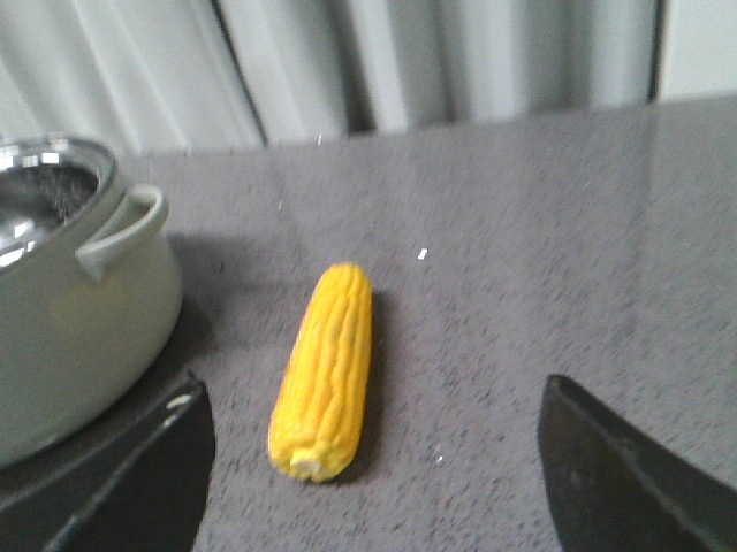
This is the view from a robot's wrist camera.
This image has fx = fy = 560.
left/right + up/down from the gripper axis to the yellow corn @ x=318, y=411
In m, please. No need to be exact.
It's 0.03m to the left and 0.10m down in the gripper's frame.

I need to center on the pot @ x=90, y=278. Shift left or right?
For the pot @ x=90, y=278, it's left.

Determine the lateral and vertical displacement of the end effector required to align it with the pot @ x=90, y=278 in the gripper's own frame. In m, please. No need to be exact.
Aligning the claw with the pot @ x=90, y=278 in the end effector's frame takes 0.16m to the left and 0.05m down.

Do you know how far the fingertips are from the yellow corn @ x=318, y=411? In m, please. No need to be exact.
It measures 0.19m.

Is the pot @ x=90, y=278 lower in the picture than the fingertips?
No.

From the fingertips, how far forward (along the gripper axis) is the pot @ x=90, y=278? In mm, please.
Close to 215mm.

